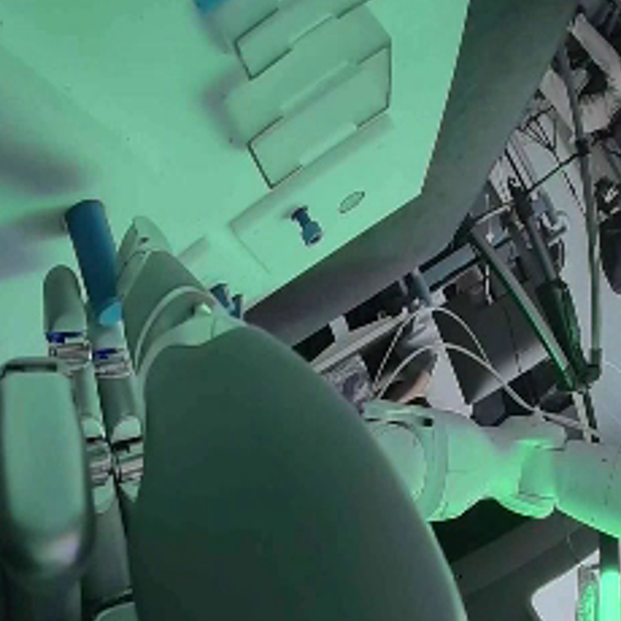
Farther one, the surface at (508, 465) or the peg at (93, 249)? surface at (508, 465)
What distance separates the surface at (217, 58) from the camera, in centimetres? 12.0
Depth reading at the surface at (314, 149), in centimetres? 17.1
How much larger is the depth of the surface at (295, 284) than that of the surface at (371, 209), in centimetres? 8.2
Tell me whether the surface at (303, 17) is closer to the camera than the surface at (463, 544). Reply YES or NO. YES
